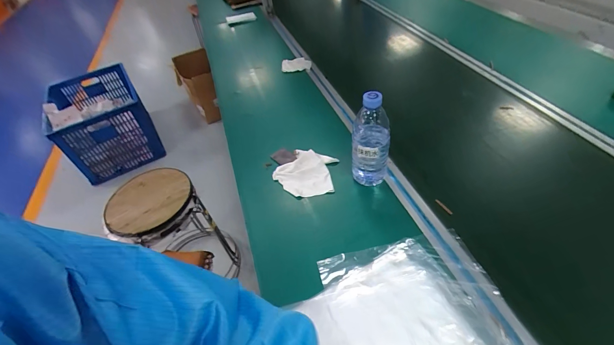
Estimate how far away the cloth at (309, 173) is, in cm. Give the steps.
Opposite edges: (272, 175), (330, 174)
Physical size ≈ 12.6 cm
Apparent size = sqrt((330 - 272)^2 + (175 - 174)^2) = 58 px
Focal length ≈ 310 px
Distance = focal length * physical size / apparent size = 310 * 12.6 / 58 = 67.3 cm
